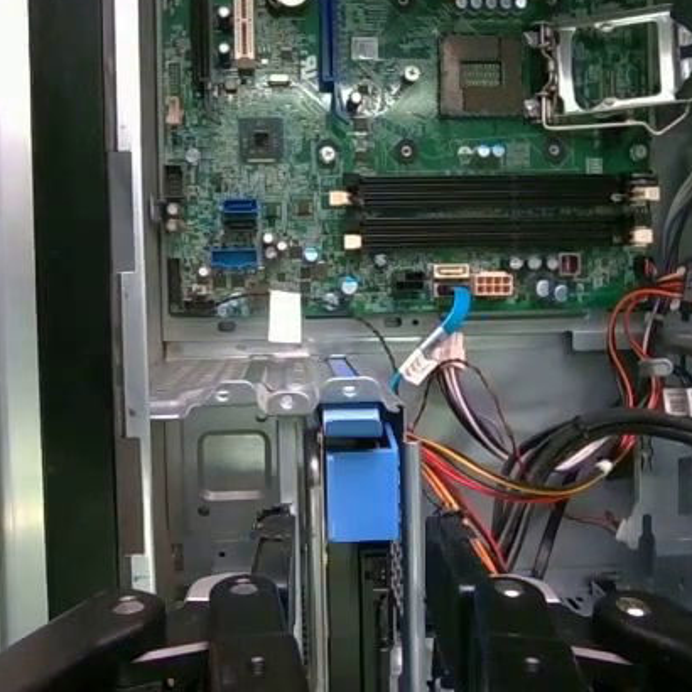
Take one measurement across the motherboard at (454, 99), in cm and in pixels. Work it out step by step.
Real size ≈ 23.2 cm
Endpoints: (162, 99), (638, 99)
Apparent size = 638 - 162 = 476 px
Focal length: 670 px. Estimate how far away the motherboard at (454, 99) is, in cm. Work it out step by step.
Depth = focal length * real size / apparent size = 670 * 23.2 / 476 = 32.7 cm
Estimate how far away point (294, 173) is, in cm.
32.7
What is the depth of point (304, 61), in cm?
32.7
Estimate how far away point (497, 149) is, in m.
0.32
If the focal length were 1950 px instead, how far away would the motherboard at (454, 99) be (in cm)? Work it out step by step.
Depth = focal length * real size / apparent size = 1950 * 23.2 / 476 = 95.0 cm
